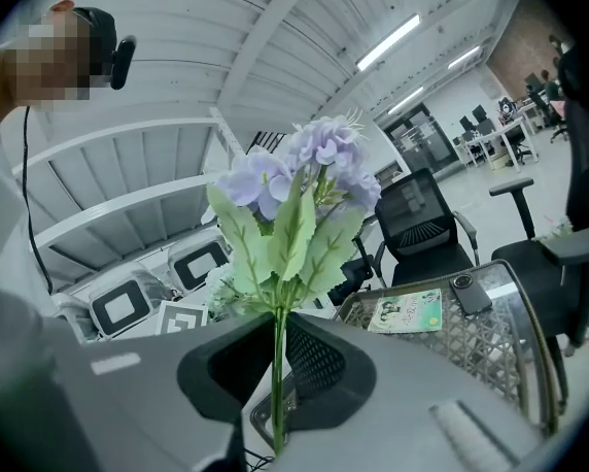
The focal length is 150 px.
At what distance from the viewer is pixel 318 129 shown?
4.01 inches

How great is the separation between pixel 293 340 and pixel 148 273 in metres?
0.73

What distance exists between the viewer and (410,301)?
1.386 ft

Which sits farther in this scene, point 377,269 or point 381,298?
point 377,269

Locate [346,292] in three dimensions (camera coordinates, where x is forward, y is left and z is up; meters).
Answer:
(1.101, -0.389, -0.414)

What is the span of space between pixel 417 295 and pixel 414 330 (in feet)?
0.45

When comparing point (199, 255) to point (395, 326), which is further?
point (199, 255)

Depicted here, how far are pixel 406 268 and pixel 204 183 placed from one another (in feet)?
4.29

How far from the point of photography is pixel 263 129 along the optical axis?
2.13m

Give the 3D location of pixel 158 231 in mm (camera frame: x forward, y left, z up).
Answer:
(746, 817, 32)

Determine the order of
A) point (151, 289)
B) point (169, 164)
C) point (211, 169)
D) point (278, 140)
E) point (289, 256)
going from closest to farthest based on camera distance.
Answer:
1. point (289, 256)
2. point (151, 289)
3. point (169, 164)
4. point (211, 169)
5. point (278, 140)

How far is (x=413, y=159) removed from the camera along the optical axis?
347.7cm

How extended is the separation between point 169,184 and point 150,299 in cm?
45.3

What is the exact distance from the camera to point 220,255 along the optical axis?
0.70 m

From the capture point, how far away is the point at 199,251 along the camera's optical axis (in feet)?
2.15

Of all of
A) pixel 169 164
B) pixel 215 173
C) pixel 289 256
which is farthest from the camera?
pixel 169 164

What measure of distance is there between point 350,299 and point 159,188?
93.7cm

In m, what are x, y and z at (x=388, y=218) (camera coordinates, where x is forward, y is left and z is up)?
(1.062, -0.691, 0.125)

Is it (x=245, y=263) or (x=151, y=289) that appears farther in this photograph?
(x=151, y=289)

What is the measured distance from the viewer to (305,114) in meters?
2.59

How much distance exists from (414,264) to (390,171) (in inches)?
121.74

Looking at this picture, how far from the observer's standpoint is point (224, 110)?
1.59 m

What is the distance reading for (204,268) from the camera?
0.65 m
